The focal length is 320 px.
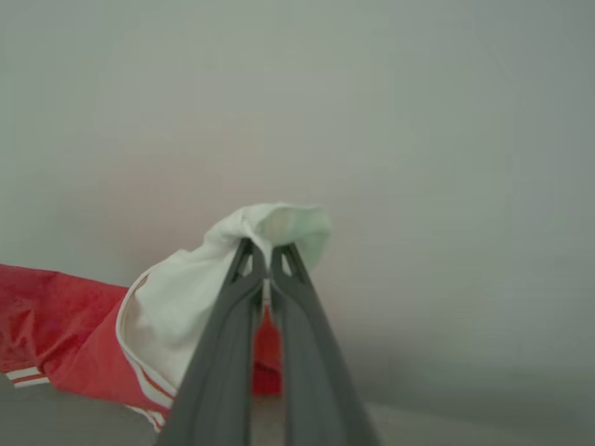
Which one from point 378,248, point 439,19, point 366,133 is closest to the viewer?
point 439,19

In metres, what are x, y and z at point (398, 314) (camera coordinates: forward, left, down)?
(0.384, -0.117, 0.106)

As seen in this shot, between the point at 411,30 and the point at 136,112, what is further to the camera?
the point at 136,112

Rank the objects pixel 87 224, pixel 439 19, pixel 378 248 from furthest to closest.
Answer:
pixel 87 224 → pixel 378 248 → pixel 439 19

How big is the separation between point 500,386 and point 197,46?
503mm

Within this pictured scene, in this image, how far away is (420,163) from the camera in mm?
279

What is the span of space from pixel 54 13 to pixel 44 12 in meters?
0.011

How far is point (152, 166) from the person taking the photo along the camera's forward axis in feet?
1.018

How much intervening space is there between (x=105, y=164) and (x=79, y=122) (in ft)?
0.157

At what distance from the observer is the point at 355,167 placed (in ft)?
0.944

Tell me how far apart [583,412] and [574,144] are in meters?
0.344

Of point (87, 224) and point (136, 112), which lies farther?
point (87, 224)

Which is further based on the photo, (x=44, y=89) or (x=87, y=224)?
(x=87, y=224)

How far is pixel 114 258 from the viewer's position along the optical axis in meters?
0.399

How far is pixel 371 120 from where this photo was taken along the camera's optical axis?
0.864ft

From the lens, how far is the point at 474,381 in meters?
0.410

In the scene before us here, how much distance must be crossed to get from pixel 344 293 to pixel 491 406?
23.9cm

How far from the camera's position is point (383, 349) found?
423 millimetres

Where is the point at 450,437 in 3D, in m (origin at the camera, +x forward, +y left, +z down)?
(0.274, -0.128, 0.180)

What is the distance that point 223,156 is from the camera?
29.6cm

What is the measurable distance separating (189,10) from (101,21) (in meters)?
0.092

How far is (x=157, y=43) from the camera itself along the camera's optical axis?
9.70 inches

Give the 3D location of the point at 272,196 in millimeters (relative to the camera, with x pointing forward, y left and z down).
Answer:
(313, 25, -27)
